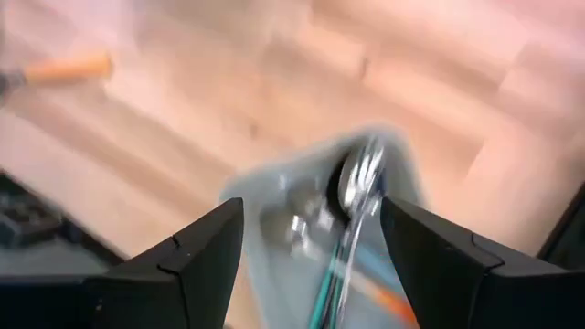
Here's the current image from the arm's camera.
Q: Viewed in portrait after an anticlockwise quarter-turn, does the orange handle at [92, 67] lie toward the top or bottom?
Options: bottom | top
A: bottom
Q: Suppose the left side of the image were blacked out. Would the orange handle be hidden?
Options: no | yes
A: yes
